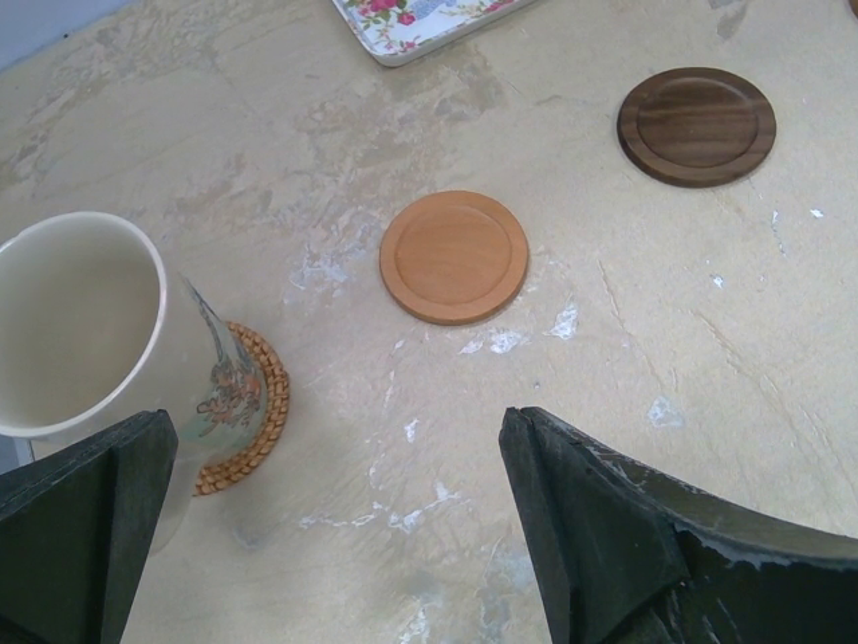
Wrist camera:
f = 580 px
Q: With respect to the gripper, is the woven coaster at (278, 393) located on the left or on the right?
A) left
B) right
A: A) left
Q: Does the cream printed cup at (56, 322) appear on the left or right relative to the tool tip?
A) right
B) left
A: B) left
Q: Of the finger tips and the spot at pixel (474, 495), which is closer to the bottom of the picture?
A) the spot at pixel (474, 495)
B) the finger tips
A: A) the spot at pixel (474, 495)
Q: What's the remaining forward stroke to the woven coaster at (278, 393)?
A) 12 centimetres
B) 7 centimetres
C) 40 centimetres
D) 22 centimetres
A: A) 12 centimetres
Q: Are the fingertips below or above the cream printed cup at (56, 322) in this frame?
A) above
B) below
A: B) below
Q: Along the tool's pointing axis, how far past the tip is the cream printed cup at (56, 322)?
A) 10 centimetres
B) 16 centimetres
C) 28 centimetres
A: A) 10 centimetres
